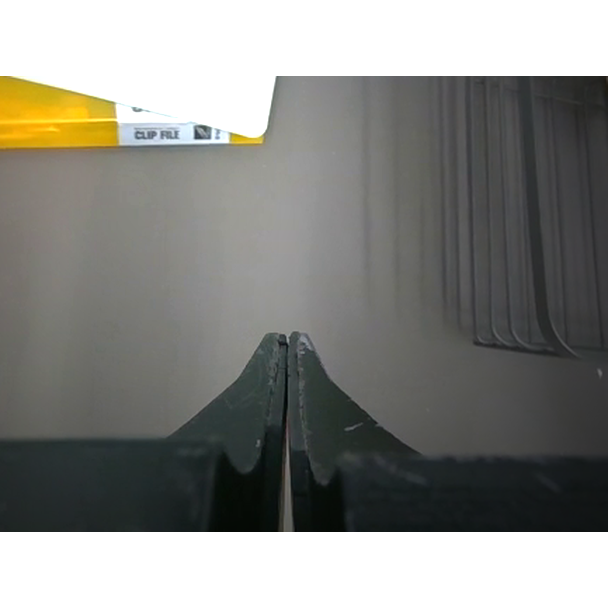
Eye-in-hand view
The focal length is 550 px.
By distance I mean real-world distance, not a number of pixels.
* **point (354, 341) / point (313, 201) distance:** 9.9 centimeters.
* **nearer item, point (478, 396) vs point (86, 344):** Point (86, 344).
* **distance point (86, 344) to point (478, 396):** 26.0 centimeters.
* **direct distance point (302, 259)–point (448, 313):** 11.1 centimeters.
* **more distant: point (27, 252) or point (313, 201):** Point (313, 201).
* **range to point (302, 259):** 36.5 centimeters.
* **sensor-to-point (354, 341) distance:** 36.7 centimeters.
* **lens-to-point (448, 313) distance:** 38.9 centimeters.
